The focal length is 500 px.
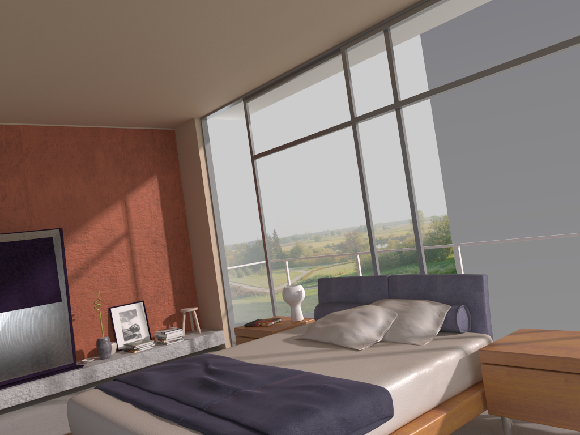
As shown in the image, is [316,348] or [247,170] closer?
[316,348]

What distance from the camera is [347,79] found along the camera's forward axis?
15.8 feet

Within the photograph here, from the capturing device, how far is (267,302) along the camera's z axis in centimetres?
2356

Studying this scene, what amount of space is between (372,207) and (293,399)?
71.2 ft

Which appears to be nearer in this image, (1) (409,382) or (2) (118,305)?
(1) (409,382)

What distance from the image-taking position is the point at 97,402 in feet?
9.91

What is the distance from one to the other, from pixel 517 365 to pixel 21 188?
549 centimetres

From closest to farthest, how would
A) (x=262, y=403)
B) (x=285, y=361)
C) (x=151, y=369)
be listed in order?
(x=262, y=403) < (x=285, y=361) < (x=151, y=369)

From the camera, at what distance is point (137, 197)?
22.2ft

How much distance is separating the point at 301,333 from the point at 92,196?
361 centimetres

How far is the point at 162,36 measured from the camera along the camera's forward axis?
4.11 metres

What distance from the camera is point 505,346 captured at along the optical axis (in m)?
2.98

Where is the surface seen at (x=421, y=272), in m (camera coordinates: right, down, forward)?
(1.15, 0.48, 4.40)

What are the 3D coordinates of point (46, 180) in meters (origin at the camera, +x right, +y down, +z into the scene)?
(-2.94, -0.44, 6.05)

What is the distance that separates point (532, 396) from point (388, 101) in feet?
73.6

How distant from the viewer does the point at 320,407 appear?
7.60ft

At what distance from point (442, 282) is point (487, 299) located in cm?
35

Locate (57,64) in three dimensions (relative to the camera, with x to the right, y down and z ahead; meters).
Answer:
(-2.03, -1.33, 4.38)

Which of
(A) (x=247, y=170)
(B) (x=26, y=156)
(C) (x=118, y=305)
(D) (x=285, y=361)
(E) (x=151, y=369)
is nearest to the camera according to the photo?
(D) (x=285, y=361)

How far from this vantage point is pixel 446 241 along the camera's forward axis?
23.8 meters

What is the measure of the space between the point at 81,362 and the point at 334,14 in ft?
15.5

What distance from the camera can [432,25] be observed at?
15.5 feet

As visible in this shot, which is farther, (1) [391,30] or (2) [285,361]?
(1) [391,30]
